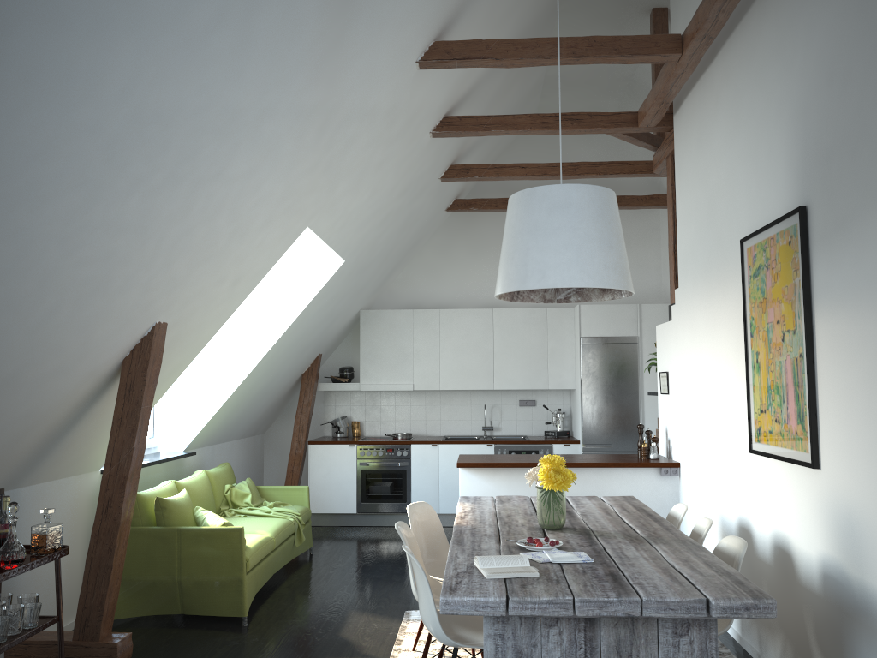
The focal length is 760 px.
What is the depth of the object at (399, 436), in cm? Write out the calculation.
Opposite edges: (385, 435), (412, 435)
Physical size ~ 30.4 cm
Apparent size = 412 - 385 = 27 px
Distance = focal length * physical size / apparent size = 760 * 30.4 / 27 = 855.7 cm
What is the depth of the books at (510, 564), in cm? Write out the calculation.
Opposite edges: (480, 571), (536, 568)
Physical size ~ 22.1 cm
Apparent size = sqrt((536 - 480)**2 + (571 - 568)**2) = 56 px
Distance = focal length * physical size / apparent size = 760 * 22.1 / 56 = 299.9 cm
